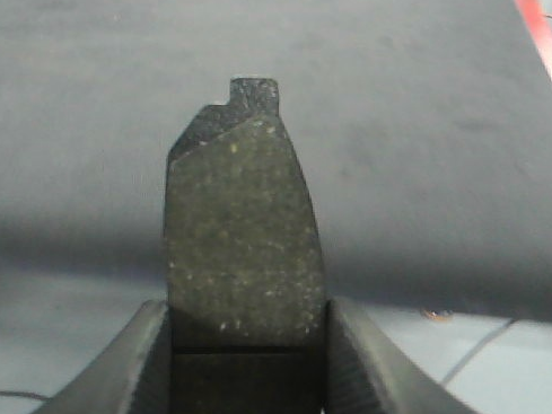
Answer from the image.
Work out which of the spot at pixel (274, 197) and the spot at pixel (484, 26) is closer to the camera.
spot at pixel (274, 197)
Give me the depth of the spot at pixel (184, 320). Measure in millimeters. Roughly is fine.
118
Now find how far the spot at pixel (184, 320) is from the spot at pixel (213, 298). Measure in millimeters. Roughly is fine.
8
